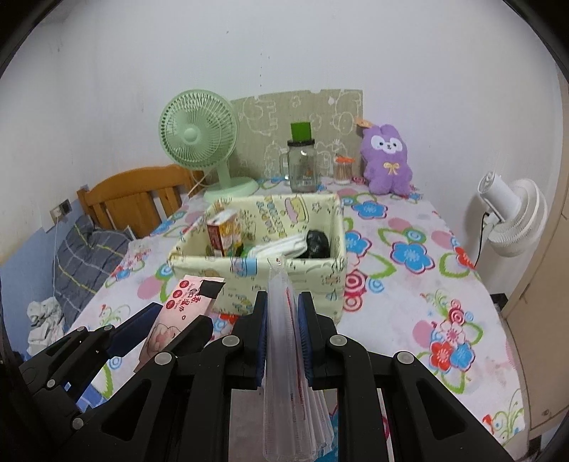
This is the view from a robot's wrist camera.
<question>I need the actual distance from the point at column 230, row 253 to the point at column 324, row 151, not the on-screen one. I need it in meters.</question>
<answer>roughly 0.493 m</answer>
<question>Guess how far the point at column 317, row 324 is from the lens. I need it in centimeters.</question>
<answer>That's 8.9 cm.</answer>
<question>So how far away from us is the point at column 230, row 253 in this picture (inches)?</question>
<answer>Its depth is about 11.4 in.</answer>
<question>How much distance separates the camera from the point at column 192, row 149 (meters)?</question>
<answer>I'd say 0.460 m.</answer>
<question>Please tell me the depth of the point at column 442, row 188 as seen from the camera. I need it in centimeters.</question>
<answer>It's 59.7 cm away.</answer>
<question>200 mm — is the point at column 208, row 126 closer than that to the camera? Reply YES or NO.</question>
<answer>NO.</answer>
